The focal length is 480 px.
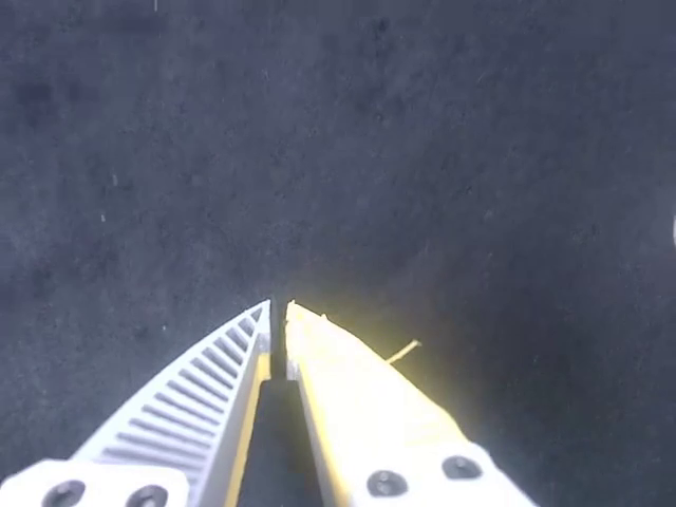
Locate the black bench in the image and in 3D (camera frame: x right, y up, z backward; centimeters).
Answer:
[423,158], at (3.2, 3.5, -17.9)

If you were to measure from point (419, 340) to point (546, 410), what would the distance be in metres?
0.051

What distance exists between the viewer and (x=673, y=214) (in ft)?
0.625

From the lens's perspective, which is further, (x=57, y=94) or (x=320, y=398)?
(x=57, y=94)

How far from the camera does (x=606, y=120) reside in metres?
0.192

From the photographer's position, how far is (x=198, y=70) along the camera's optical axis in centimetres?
16.9

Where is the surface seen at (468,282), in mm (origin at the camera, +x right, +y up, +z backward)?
(48, -11, -174)

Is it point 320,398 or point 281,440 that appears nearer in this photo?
point 320,398

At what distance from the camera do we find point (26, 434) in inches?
5.66

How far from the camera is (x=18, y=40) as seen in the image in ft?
0.522

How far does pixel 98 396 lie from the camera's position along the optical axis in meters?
0.149

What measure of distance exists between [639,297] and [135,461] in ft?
0.595

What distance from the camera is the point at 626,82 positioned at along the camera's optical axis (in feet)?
0.643

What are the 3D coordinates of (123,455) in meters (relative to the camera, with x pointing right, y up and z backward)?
(-0.036, -0.034, -0.081)

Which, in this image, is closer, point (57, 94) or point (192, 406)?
point (192, 406)

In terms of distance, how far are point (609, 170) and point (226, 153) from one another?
148 mm

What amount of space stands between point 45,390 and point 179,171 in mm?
80

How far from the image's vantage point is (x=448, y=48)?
0.187 metres
